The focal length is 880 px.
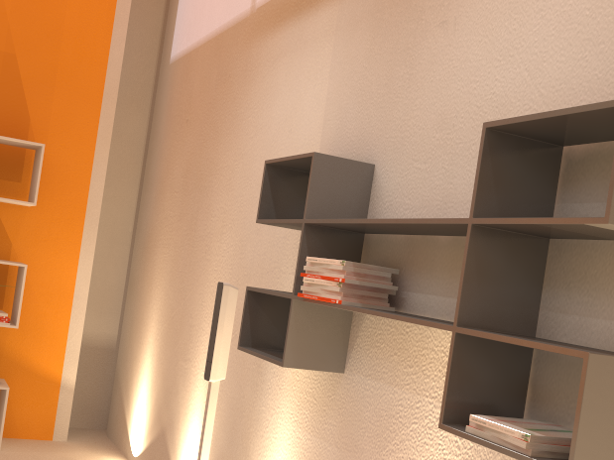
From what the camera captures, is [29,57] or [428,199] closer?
[428,199]

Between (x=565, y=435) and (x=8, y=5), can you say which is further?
(x=8, y=5)

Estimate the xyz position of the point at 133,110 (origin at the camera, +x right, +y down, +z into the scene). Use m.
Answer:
(-1.34, -0.92, 6.79)

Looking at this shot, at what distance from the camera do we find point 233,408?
4.23 metres

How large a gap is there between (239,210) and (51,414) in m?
2.48

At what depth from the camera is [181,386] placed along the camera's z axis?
198 inches

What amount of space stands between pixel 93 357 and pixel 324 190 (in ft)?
13.1

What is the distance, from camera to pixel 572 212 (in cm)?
229

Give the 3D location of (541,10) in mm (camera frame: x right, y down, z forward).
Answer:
(662, -621, 2554)

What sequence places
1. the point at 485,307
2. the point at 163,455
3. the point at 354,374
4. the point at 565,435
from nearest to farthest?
1. the point at 565,435
2. the point at 485,307
3. the point at 354,374
4. the point at 163,455

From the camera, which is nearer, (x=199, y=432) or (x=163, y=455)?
(x=199, y=432)

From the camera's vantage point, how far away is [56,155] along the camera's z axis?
19.9ft

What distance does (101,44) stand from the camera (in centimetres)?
619

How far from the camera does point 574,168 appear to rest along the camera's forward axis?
91.1 inches

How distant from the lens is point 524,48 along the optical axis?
260 centimetres

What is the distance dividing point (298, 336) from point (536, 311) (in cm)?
108

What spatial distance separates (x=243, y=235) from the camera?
4.48 m

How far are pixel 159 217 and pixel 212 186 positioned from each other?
111 cm

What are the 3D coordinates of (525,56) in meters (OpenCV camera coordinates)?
(0.63, -0.50, 2.59)

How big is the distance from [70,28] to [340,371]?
12.6 ft

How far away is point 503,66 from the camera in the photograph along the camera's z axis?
2673 millimetres

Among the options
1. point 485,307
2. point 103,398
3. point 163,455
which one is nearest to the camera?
point 485,307

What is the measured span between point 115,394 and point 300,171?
340 centimetres
